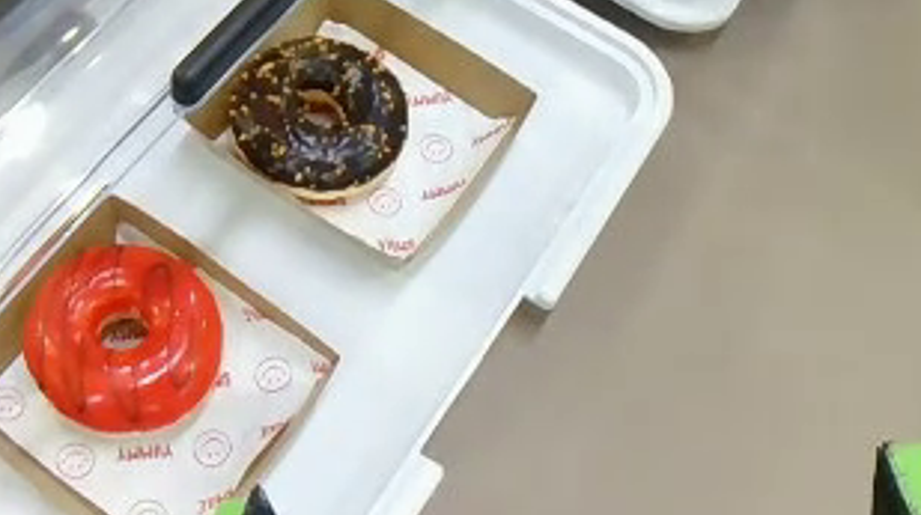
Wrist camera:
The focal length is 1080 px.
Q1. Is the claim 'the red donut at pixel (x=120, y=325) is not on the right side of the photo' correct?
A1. yes

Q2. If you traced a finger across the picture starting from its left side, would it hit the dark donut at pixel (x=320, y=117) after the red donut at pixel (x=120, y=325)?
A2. yes

